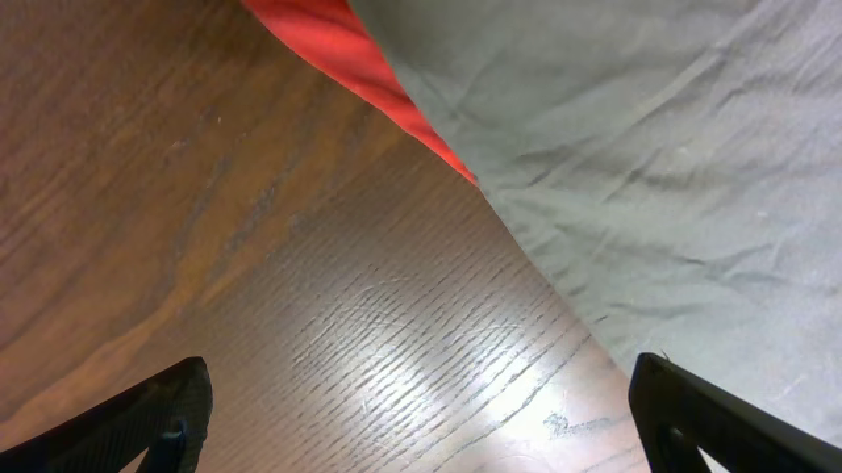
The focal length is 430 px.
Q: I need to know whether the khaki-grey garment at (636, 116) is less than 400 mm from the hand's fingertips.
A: yes
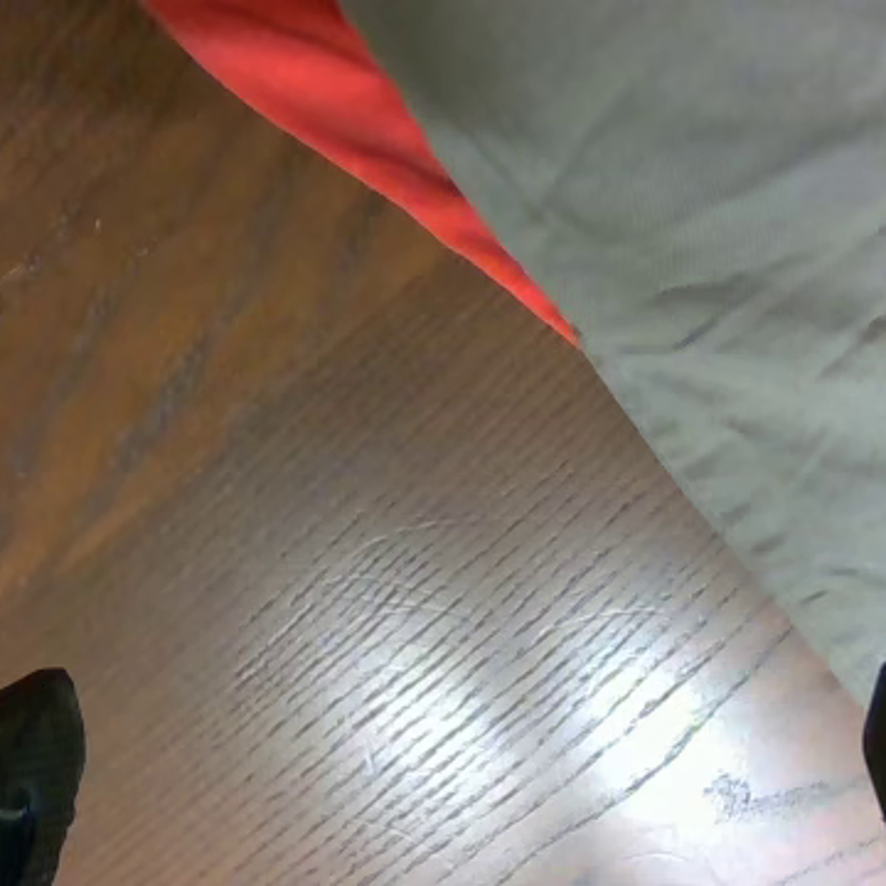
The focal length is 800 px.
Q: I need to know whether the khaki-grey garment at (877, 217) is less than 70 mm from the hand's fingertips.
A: no
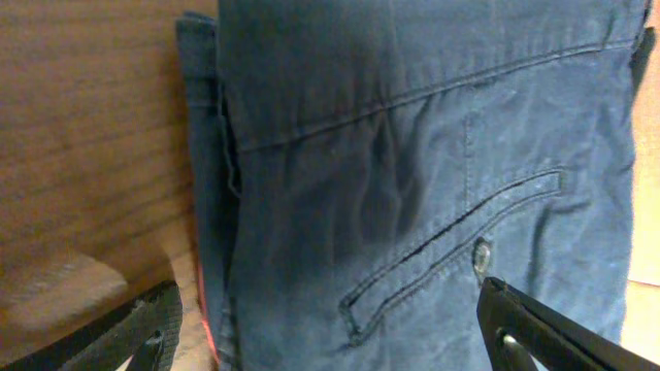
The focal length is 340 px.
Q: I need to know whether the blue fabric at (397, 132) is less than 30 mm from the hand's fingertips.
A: no
